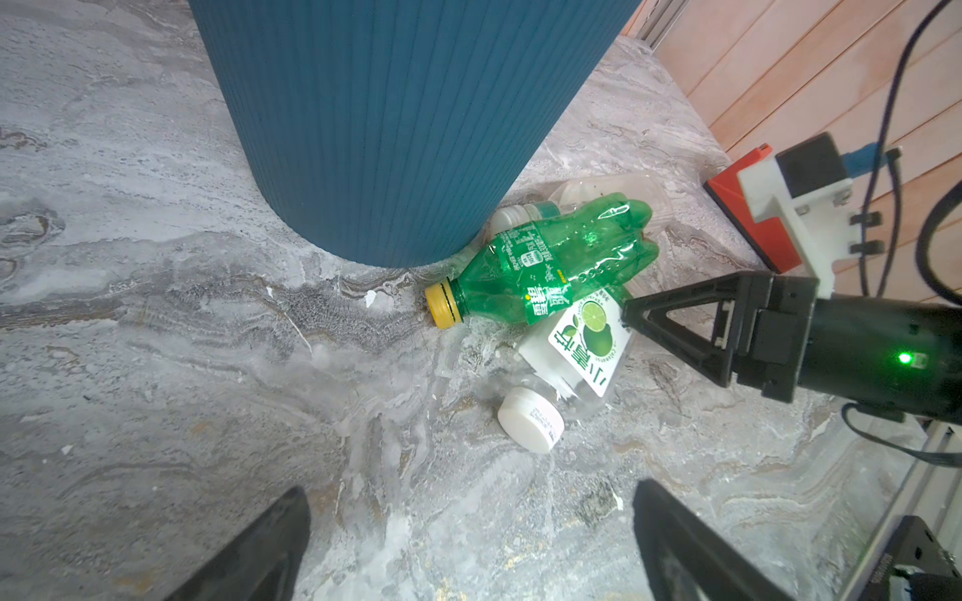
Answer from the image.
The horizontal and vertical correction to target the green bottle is 5.7cm to the right and 1.4cm up.
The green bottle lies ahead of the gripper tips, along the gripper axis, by 15.3cm.
